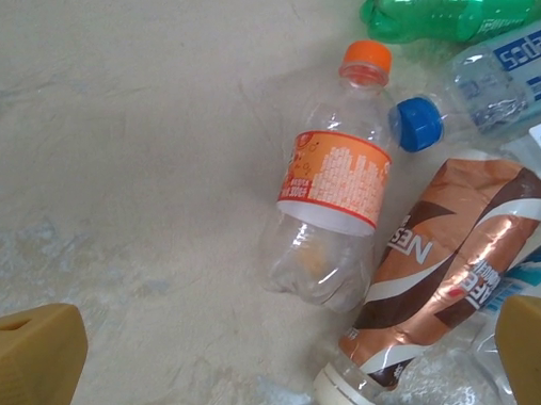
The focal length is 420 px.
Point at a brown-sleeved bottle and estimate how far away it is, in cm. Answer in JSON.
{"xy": [447, 270], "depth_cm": 20.8}
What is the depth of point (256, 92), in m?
0.29
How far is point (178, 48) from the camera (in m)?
0.30
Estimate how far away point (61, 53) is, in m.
0.29
